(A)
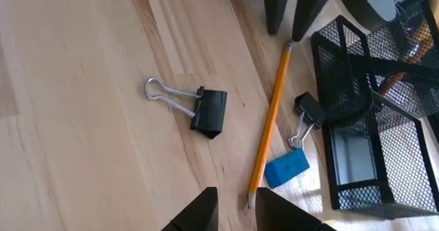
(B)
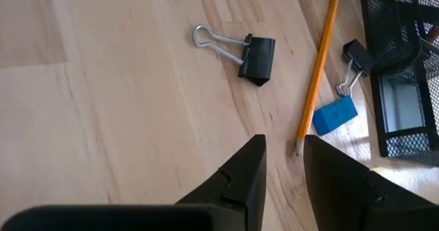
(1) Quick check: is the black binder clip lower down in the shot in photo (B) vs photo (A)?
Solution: no
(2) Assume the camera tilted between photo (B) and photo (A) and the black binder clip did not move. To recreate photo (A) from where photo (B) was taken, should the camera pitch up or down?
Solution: up
